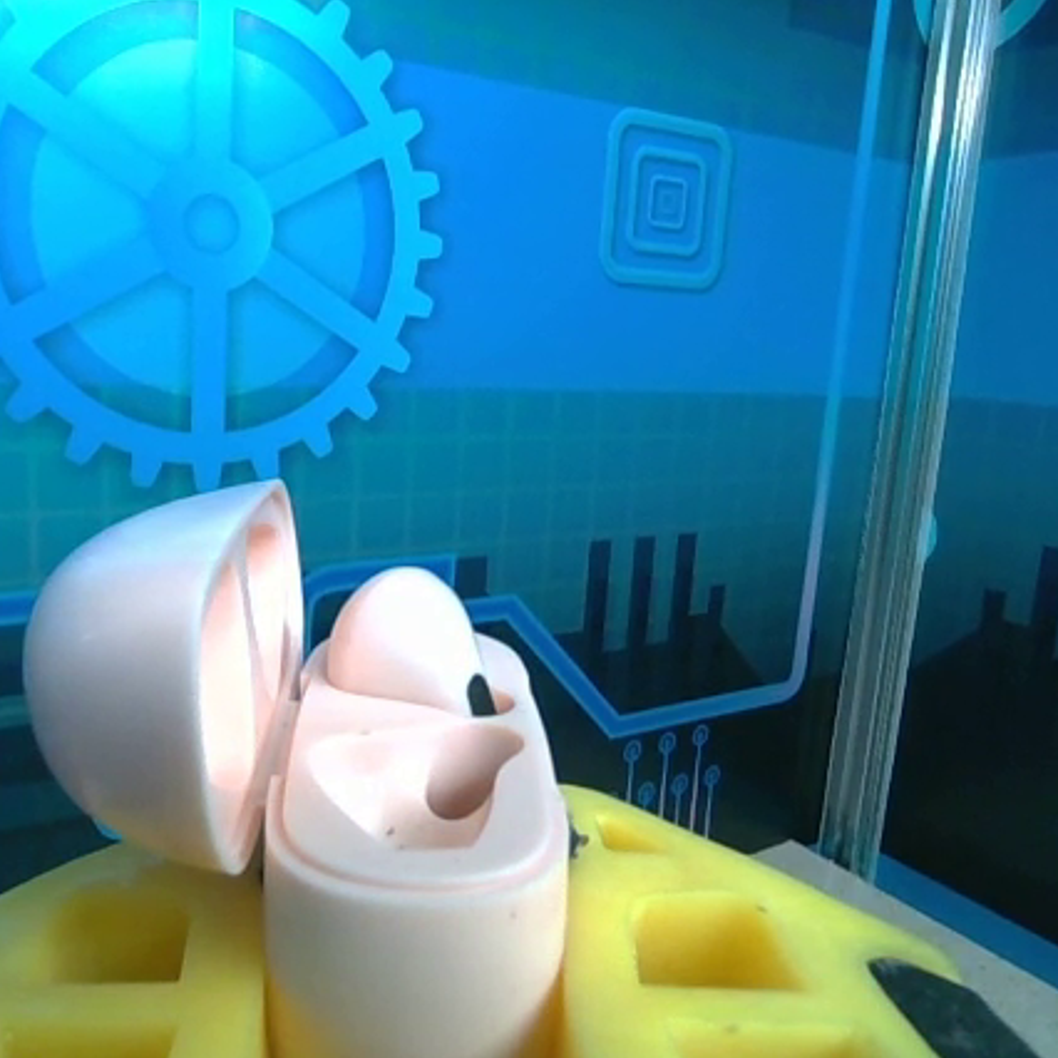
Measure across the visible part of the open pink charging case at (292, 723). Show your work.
True size ≈ 4.9 cm
Edges: (138, 516), (530, 1044)
Size in pixels = √((530 - 138)² + (1044 - 516)²) = 658 px
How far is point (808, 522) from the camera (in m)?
0.80
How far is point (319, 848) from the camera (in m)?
0.07
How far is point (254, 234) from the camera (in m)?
0.53
